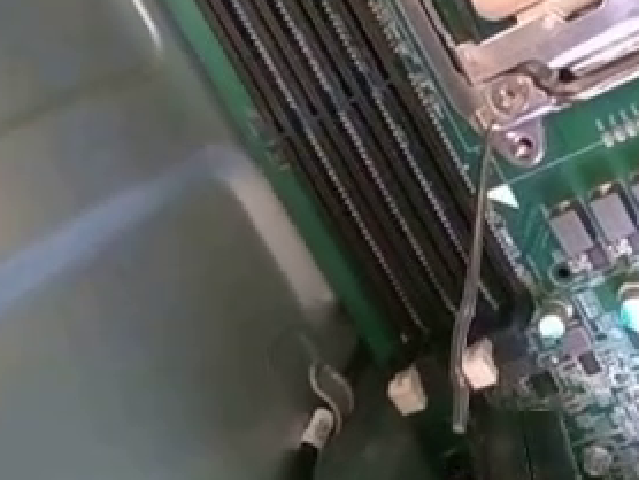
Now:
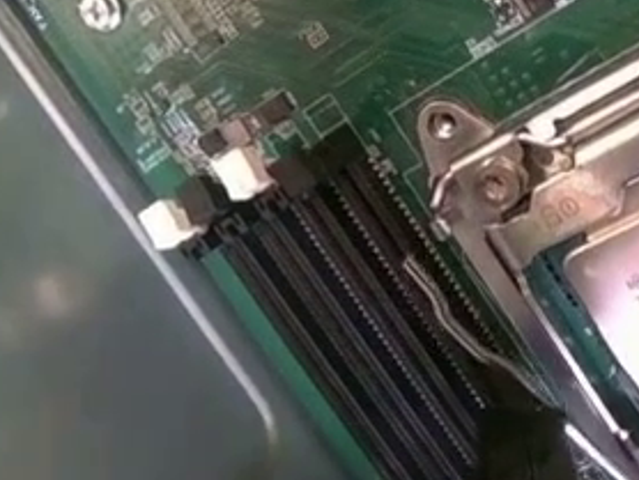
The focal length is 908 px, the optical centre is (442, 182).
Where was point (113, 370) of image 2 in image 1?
out of view
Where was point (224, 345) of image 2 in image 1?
out of view
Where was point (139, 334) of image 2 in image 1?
out of view
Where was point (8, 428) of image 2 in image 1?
out of view
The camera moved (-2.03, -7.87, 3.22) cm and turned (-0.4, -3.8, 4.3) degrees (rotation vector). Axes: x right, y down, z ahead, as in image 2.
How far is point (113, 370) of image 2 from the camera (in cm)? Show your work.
In image 1: out of view, so can't triangulate
Depth by eye ≈ 16.0 cm
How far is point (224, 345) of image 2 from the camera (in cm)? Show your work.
In image 1: out of view, so can't triangulate
Depth by eye ≈ 18.3 cm
